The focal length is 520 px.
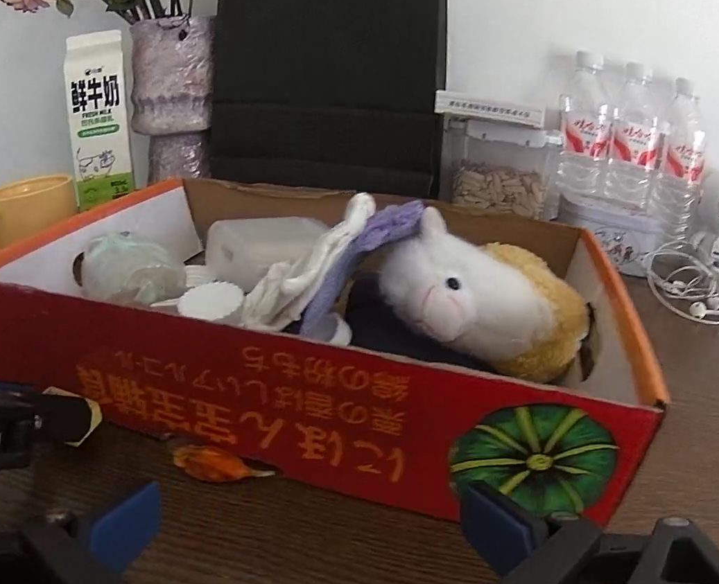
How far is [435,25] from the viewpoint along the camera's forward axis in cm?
46.1

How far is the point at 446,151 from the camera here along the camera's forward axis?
0.533 metres

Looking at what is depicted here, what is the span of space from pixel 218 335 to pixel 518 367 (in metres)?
0.155

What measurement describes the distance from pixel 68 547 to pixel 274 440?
129mm

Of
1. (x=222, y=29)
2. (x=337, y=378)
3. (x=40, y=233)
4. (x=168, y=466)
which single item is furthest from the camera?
(x=222, y=29)

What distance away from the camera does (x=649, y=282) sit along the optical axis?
46.0 centimetres

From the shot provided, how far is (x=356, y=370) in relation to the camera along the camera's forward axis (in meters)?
0.168

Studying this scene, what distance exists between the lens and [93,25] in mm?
653

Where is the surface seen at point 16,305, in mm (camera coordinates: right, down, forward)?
(-163, 2, 207)

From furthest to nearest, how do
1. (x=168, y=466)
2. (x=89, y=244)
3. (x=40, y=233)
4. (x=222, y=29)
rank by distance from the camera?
(x=222, y=29) → (x=89, y=244) → (x=40, y=233) → (x=168, y=466)

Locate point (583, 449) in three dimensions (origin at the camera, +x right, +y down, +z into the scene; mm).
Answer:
(76, 50, 156)

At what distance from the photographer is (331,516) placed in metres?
0.185

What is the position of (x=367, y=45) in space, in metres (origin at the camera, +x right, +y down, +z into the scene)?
(0.013, -0.257, 0.492)

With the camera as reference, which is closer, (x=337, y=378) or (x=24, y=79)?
(x=337, y=378)

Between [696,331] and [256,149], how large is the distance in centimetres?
48.6

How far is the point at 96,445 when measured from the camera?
8.20 inches

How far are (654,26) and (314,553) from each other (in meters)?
0.655

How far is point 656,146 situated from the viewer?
0.509 meters

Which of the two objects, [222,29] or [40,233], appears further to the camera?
[222,29]

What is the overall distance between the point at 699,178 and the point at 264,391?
0.573 meters

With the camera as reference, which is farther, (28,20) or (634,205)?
(28,20)

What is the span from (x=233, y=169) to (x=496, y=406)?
496mm

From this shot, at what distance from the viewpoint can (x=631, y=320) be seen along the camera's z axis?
0.203m
